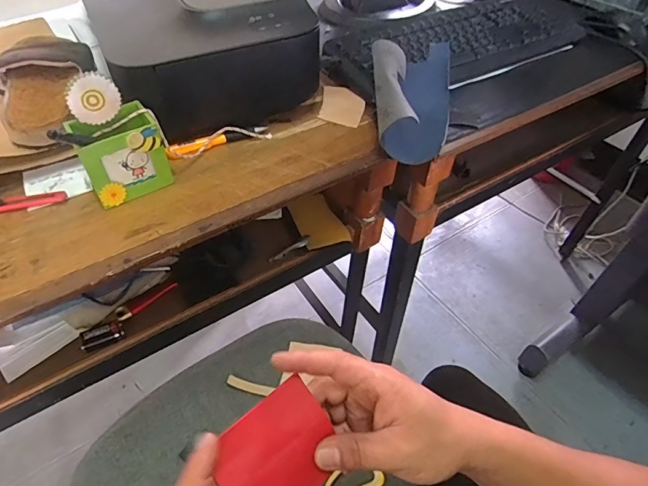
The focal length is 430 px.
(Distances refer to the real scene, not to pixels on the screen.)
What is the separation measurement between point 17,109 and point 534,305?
1353 mm

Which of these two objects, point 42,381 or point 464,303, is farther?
point 464,303

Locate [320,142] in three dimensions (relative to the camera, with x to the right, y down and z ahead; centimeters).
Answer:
(-0.5, -12.5, 52.4)

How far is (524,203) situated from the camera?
64.13 inches

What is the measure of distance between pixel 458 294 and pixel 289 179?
3.235 feet

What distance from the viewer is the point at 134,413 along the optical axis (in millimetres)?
553

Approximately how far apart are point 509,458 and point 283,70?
47.4 cm

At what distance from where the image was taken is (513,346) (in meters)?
1.202

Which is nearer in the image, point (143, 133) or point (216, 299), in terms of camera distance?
point (143, 133)

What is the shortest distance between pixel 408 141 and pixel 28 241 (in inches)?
16.59

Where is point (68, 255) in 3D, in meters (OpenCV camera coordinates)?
(-0.243, 0.012, 0.396)

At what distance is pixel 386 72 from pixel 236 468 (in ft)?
1.487

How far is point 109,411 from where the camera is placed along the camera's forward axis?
3.457 ft

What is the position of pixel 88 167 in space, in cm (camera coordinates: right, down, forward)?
(-22.8, -7.3, 40.1)

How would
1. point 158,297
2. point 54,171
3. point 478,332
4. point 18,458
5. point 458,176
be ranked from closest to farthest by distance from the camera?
point 54,171, point 158,297, point 458,176, point 18,458, point 478,332

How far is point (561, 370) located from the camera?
1132 mm

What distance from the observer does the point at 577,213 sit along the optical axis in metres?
1.547

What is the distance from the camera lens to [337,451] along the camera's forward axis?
27.7 cm

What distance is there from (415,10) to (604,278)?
2.910 feet

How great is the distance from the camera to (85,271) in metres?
0.386

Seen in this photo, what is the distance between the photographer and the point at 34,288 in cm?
36.8

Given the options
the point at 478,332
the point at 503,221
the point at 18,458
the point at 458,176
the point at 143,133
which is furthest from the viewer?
the point at 503,221
